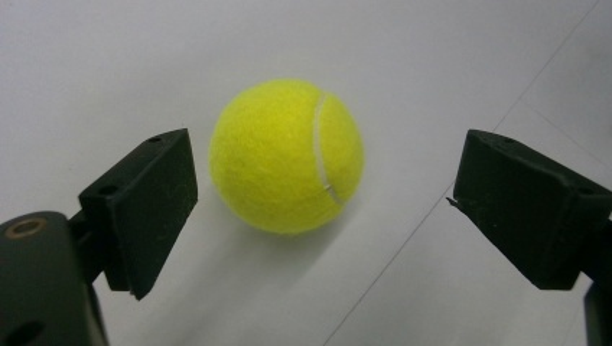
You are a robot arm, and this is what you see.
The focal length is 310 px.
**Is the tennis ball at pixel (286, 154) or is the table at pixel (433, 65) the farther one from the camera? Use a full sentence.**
Ranking the tennis ball at pixel (286, 154) and the table at pixel (433, 65) by depth, the farther comes out as the table.

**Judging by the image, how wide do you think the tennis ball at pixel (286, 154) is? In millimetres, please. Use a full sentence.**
The real-world width of the tennis ball at pixel (286, 154) is close to 61 mm.

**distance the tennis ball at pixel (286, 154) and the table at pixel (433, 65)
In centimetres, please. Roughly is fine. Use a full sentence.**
The actual distance between the tennis ball at pixel (286, 154) and the table at pixel (433, 65) is close to 16 cm.

